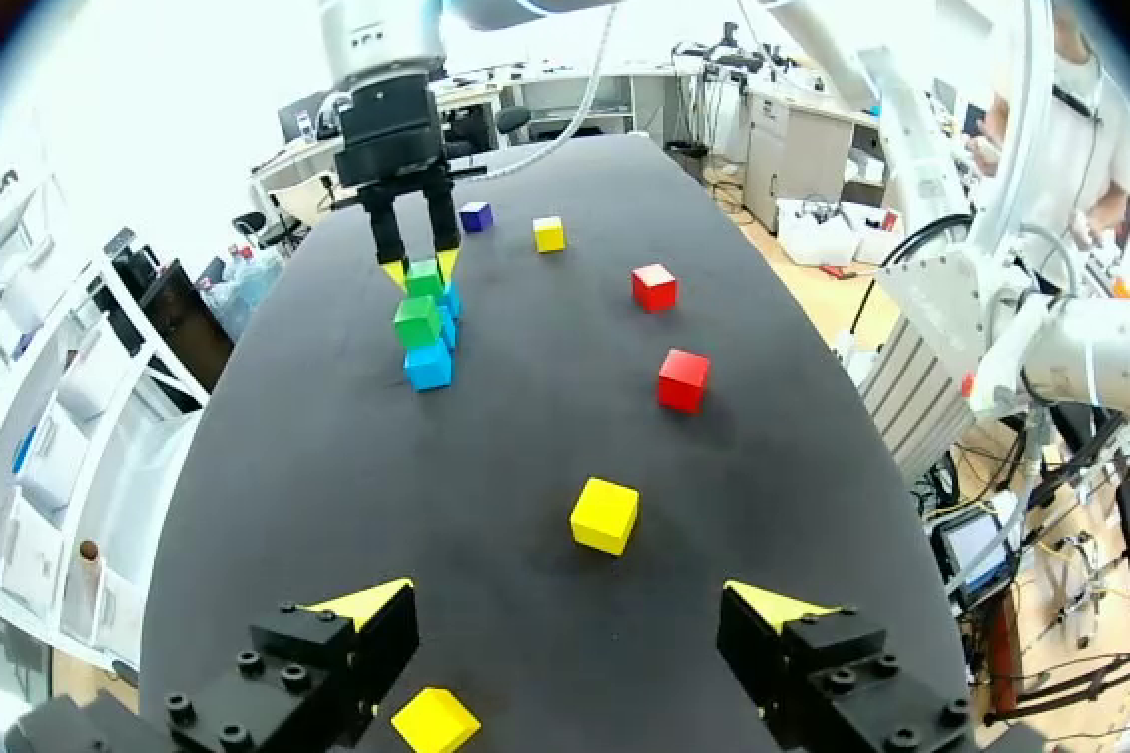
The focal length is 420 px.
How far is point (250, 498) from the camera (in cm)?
29.4
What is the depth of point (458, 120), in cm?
191.8
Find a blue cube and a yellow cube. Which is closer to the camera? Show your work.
Blue cube: pixel (430, 364), depth ≈ 31.8 cm
Yellow cube: pixel (601, 520), depth ≈ 22.7 cm
Comparison: 22.7 < 31.8
Answer: yellow cube
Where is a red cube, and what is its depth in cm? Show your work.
Position in the image: (681, 376)
Opposite edges: (675, 408), (688, 354)
Apparent span = √((688 - 675)² + (408 - 354)²) = 56 px
Actual span ≈ 4.0 cm
Depth = focal length × actual span / apparent span = 420 × 4.0 / 56 = 30.0 cm
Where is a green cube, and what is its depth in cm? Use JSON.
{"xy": [416, 314], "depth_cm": 30.6}
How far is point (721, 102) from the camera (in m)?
1.840
